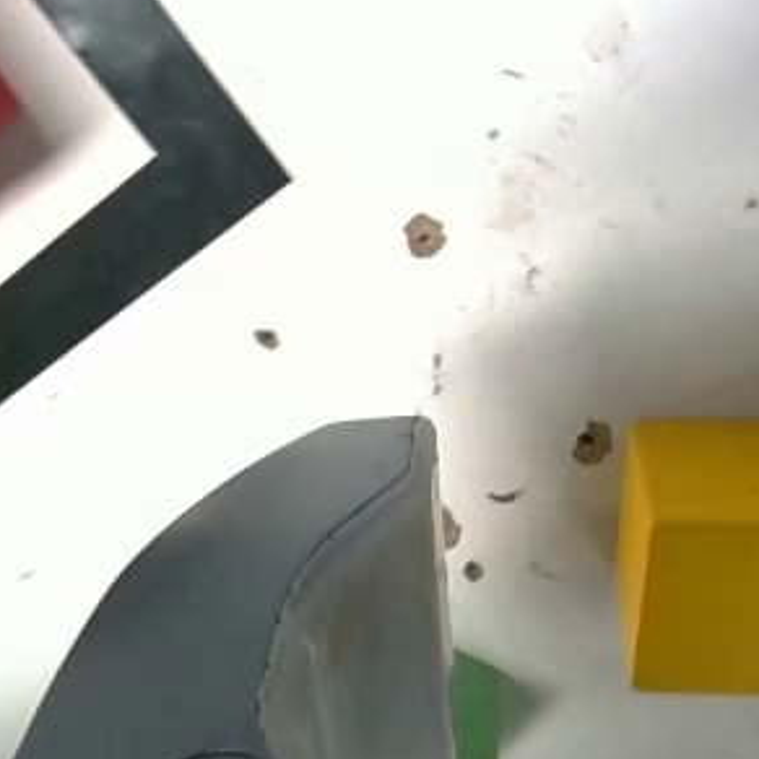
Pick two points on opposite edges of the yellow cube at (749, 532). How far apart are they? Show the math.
Actual size ≈ 5.6 cm
Opposite edges: (749, 419), (749, 695)
Size in the image = 695 - 419 = 276 px
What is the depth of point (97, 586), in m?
0.244
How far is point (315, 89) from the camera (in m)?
0.181
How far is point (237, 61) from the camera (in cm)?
18.0
